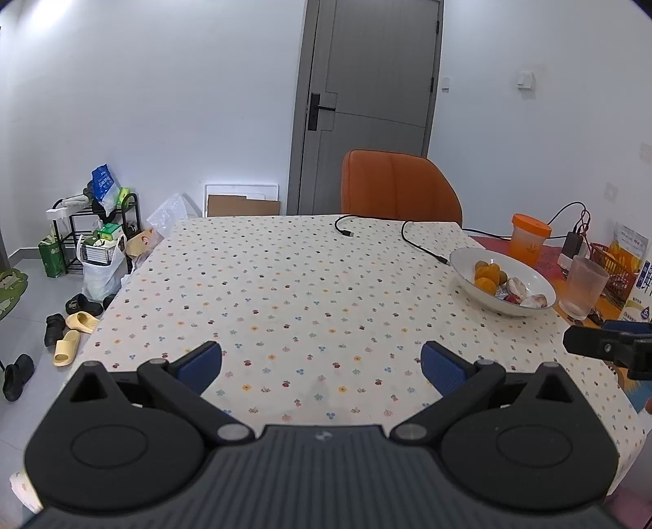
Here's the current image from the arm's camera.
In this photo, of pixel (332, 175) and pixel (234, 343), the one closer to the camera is pixel (234, 343).
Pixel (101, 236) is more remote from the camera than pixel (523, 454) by 1.37 metres.
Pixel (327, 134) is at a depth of 1.71 metres.
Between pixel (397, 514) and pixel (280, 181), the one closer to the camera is pixel (397, 514).
